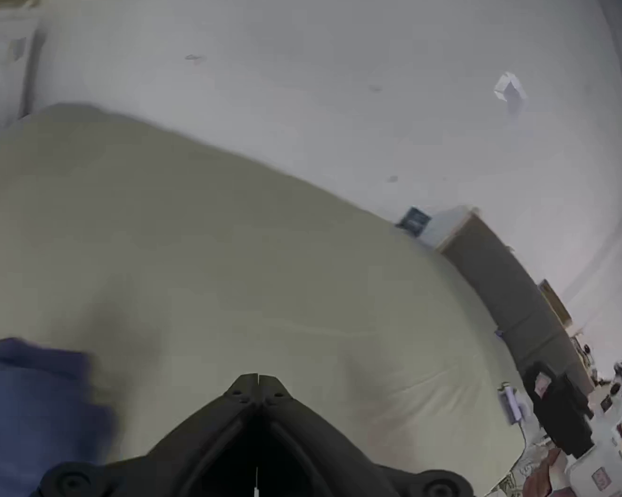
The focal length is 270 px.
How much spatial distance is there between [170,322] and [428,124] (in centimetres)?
122.0

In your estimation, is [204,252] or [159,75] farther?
[159,75]

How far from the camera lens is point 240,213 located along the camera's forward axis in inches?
25.81

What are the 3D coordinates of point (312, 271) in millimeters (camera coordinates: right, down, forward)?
(4, 53, 629)

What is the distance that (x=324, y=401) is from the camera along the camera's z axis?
0.36 m

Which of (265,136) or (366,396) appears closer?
(366,396)

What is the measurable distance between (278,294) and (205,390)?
0.801 feet

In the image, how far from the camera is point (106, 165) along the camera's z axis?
0.49 m

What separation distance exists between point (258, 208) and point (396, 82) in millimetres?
758

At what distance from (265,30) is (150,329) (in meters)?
0.94

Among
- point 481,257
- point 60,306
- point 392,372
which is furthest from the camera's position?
point 481,257

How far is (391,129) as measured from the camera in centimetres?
103.9

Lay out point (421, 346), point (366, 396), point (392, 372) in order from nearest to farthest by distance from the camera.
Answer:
1. point (366, 396)
2. point (392, 372)
3. point (421, 346)

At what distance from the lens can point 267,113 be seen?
35.10 inches

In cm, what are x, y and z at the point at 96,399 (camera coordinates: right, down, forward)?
(-21.8, 16.0, 18.6)

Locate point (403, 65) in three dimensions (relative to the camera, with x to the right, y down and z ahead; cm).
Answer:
(39.2, -71.4, 86.8)

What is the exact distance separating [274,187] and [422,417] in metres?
0.84

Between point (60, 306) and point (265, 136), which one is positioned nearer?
point (60, 306)

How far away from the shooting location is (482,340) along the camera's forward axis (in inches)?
37.70

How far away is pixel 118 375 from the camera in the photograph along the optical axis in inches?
8.76

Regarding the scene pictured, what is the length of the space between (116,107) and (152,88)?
0.508 feet

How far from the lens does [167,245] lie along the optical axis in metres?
0.42

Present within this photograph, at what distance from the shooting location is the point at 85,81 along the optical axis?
0.60 m
